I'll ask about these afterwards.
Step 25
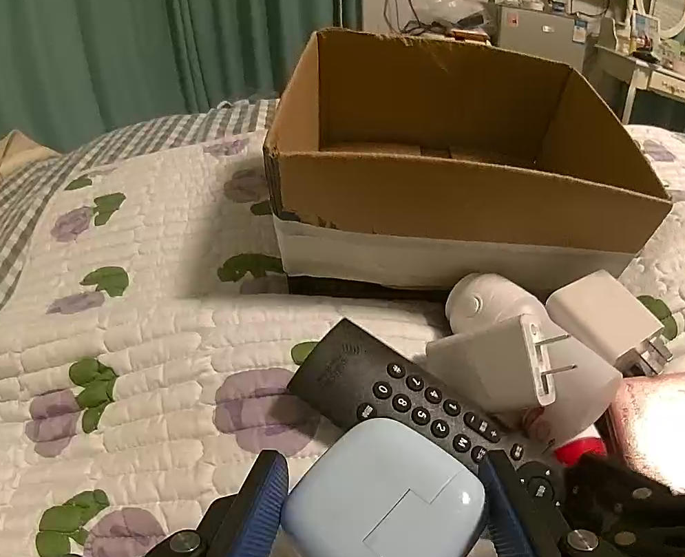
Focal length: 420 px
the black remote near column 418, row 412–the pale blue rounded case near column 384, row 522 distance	7 cm
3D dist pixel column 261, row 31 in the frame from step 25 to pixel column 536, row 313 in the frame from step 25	207 cm
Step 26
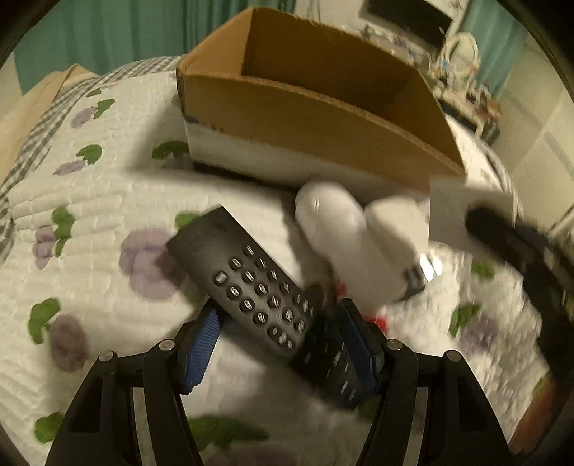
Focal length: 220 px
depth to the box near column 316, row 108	10 cm
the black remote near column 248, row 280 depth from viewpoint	10 cm
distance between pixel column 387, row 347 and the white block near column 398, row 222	9 cm
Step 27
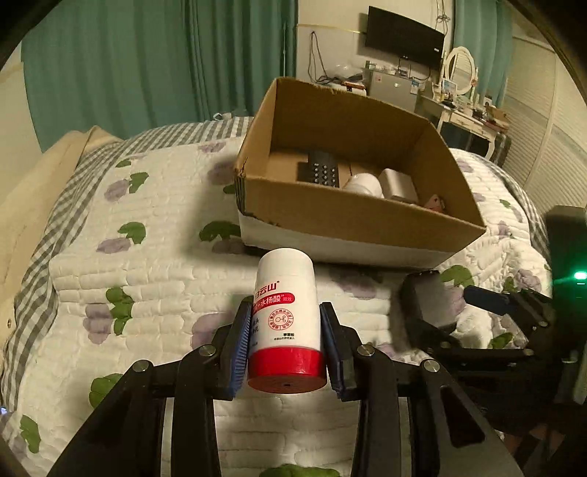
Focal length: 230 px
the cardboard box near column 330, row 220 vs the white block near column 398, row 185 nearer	the cardboard box
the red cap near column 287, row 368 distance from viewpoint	7 cm
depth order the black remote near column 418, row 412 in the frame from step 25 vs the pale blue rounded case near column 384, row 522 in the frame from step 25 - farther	the black remote
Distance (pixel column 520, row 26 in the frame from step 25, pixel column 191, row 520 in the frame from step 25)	179 cm
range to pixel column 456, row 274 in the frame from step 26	18 cm
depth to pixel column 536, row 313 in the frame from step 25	18 cm
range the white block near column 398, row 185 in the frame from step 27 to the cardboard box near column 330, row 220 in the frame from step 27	17 cm
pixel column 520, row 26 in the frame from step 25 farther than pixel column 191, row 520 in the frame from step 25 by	121 cm
